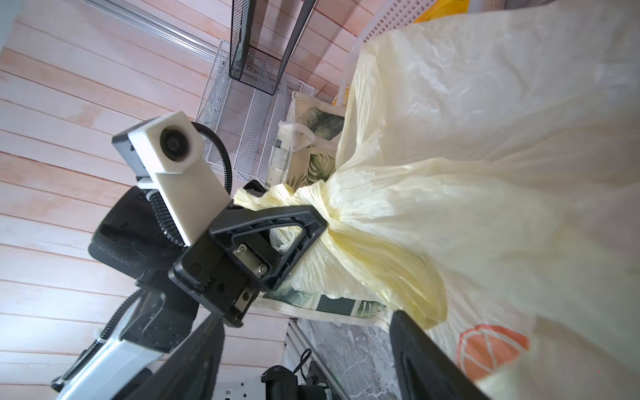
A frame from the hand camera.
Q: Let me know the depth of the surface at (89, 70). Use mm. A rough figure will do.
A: Approx. 632 mm
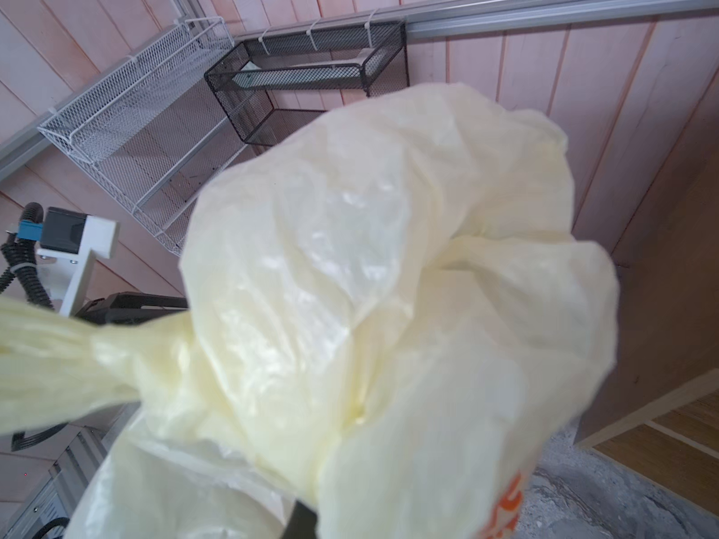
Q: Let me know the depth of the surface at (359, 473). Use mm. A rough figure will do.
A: Approx. 68 mm
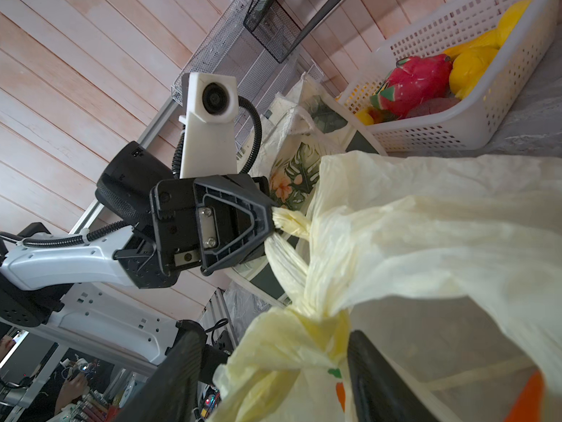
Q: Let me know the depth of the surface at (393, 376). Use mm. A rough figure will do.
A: Approx. 69 mm
